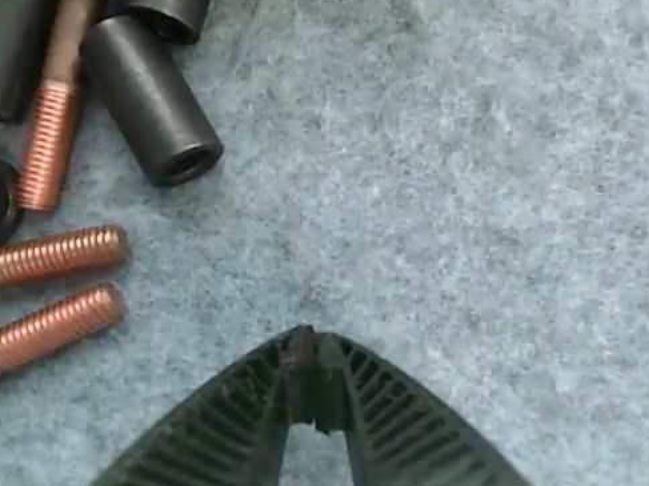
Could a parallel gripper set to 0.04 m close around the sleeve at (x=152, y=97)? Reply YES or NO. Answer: YES
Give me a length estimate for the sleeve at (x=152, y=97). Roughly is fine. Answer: Approximately 0.04 m.
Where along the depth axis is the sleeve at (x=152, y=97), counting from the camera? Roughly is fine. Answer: 0.13 m, roughly.
